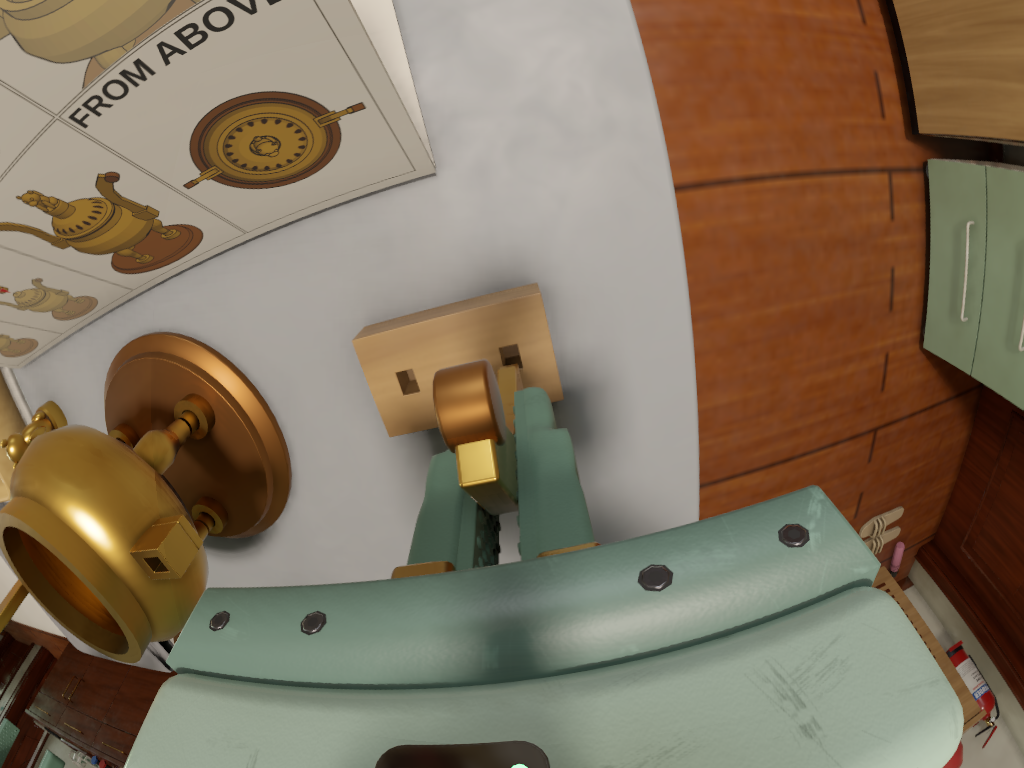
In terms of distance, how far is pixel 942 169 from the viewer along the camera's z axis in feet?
2.536

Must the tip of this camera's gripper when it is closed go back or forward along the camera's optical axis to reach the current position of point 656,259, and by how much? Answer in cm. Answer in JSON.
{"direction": "forward", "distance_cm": 8.5}

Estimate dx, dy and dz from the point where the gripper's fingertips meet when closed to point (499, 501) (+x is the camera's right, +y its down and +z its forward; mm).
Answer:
(-1, 13, -56)

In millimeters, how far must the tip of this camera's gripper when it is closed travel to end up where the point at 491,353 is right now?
85

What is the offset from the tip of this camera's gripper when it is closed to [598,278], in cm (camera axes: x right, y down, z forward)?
(4.8, -6.9, 8.9)

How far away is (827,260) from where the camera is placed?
39.14 inches

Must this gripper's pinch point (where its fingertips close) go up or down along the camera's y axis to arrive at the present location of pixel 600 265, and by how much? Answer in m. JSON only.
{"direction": "up", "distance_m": 0.076}

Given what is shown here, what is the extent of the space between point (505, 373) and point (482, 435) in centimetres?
10.1

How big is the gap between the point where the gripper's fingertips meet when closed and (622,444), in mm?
154

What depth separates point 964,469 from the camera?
4.299 ft

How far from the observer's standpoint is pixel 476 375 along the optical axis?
8.6 centimetres

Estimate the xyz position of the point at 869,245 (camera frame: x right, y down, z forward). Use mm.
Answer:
(997, -386, 971)

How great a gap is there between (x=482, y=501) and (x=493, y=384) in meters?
0.025

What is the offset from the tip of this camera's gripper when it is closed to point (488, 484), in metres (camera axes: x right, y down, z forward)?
(-0.003, 0.007, -0.068)

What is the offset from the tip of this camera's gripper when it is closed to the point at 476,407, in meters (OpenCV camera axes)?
(-0.005, -0.008, -0.068)

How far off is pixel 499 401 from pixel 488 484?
0.019m

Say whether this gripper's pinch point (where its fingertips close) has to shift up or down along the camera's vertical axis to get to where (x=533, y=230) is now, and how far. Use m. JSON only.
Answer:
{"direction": "up", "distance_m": 0.092}

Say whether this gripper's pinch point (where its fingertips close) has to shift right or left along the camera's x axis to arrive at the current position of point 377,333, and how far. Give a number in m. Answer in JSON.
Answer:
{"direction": "left", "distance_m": 0.067}

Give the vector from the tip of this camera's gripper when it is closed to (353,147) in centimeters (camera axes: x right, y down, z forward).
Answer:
(-6.7, -11.5, 2.1)

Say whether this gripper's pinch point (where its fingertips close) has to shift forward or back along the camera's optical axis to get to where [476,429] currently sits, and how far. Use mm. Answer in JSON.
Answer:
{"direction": "back", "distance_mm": 67}
